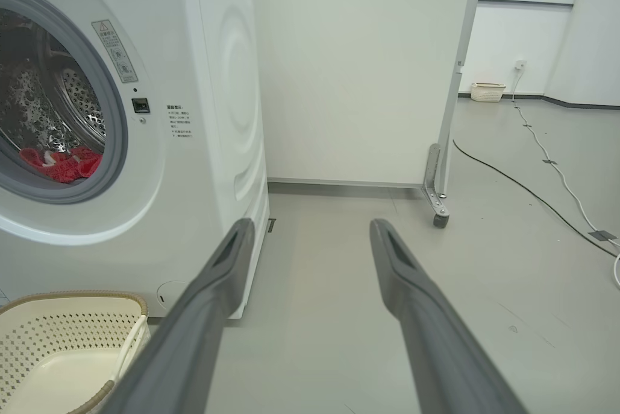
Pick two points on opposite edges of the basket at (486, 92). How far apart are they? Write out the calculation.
Physical size ≈ 31.6 cm
Opposite edges: (471, 92), (502, 92)
Apparent size = 502 - 471 = 31 px
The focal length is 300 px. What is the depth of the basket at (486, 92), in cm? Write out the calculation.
Depth = focal length · physical size / apparent size = 300 · 31.6 / 31 = 305.8 cm
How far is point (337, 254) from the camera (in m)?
0.871
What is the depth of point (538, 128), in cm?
204.1
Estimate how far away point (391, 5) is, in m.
0.806
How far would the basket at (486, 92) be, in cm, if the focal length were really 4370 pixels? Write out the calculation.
Depth = focal length · physical size / apparent size = 4370 · 31.6 / 31 = 4454.6 cm
